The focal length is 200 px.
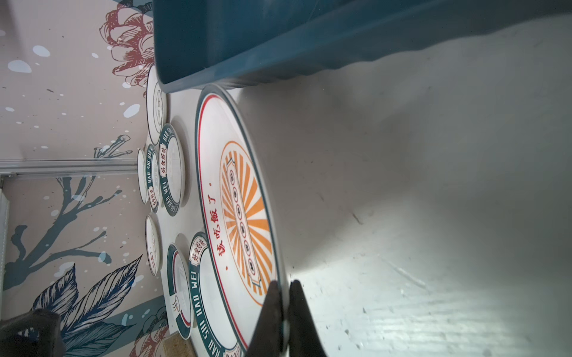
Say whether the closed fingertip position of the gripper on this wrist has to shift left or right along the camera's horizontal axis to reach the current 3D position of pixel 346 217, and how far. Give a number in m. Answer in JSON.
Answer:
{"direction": "right", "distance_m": 0.044}

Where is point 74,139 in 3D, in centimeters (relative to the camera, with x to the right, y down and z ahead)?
(-64.0, -10.3, 60.6)

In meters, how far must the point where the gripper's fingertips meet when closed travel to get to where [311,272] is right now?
0.081

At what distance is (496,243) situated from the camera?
0.285 ft

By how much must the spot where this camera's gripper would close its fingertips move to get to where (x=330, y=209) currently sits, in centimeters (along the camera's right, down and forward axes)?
(3.5, -2.6, 5.5)

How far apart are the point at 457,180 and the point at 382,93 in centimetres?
5.7

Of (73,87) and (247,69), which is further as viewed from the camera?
(73,87)

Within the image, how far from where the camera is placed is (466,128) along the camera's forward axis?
0.298 ft

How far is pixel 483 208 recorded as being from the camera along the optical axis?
0.089m

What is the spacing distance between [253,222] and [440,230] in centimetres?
10.4

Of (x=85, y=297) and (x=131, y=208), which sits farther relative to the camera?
(x=131, y=208)

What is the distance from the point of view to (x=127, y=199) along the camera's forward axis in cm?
73.7

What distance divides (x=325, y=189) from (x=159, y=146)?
0.460m

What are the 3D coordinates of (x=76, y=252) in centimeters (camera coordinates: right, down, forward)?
(-63.4, 21.9, 60.6)

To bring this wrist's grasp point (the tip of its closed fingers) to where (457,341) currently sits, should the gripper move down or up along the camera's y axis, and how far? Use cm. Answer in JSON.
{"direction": "down", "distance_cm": 2.7}

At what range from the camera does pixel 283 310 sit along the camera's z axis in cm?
7.7

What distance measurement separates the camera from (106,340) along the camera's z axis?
1.862ft

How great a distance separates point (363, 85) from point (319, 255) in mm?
119

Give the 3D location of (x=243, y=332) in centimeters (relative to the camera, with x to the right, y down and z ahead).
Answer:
(-3.2, 11.3, 15.3)

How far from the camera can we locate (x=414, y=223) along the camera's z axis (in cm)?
11.0

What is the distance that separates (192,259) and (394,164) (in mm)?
353

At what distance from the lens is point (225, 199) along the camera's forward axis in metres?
0.182

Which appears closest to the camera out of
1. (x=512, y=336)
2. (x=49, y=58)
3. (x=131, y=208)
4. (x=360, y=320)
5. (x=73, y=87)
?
(x=512, y=336)

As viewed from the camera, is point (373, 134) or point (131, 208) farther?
point (131, 208)

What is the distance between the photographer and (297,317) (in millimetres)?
70

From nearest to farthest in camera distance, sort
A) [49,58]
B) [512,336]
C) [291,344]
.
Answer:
[291,344] < [512,336] < [49,58]

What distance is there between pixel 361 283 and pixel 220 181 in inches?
5.40
